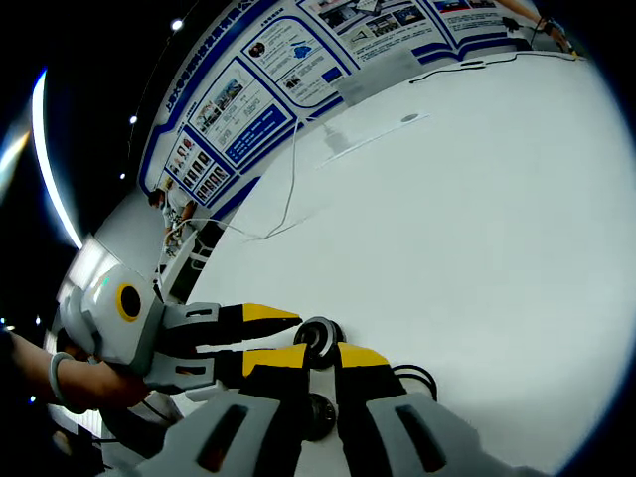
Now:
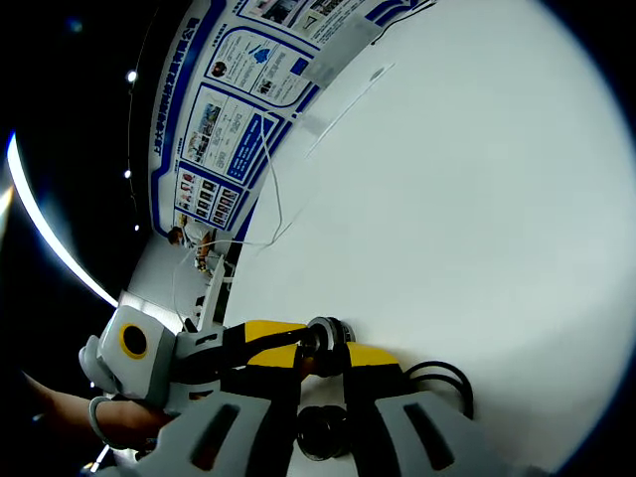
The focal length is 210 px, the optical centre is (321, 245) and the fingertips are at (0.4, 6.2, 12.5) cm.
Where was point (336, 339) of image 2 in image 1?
[335, 338]
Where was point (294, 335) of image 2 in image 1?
[288, 323]
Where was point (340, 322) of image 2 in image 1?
[335, 323]
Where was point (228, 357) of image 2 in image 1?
[220, 334]
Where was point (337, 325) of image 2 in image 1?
[336, 326]
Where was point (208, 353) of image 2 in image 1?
[198, 327]
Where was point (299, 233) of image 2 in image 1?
[299, 235]
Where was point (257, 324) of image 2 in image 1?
[254, 307]
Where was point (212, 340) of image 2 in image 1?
[204, 314]
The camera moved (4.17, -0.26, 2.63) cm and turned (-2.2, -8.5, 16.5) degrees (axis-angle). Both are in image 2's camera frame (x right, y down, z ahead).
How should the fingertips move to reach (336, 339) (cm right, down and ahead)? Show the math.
Same point in image 1: (335, 338)
Lens distortion: small
With the camera's turn undone = (335, 338) rotated by (2.2, 8.5, -16.5) degrees = (391, 319)
Parallax in x = 391 - 336 = 55 px
Pixels from centre = 391 - 321 = 70 px
Depth = (focal length * move right - pixels from centre * move ahead) / parallax = (210 * 4.17 - 70 * 2.63) / 55 = (875.7 - 184.1) / 55 = 691.6 / 55 = 12.6 cm
Right of the camera ~ 0.9 cm
Down from the camera ~ 6.0 cm
From the fingertips = (right, down, depth) - fingertips = (0.9, 6.0, 12.6) - (0.4, 6.2, 12.5) = (0.5, -0.2, 0.1) cm
Between the fingers? yes
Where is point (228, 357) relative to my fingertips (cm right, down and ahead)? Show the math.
Same point in image 1: (220, 334)
Lens distortion: too large to triangulate
Estimated depth ~ 13.3 cm
Right of the camera ~ -7.2 cm
Down from the camera ~ 8.6 cm
From the fingertips = (right, down, depth) - fingertips = (-7.2, 8.6, 13.3) - (0.4, 6.2, 12.5) = (-7.6, 2.4, 0.8) cm
Between the fingers? no
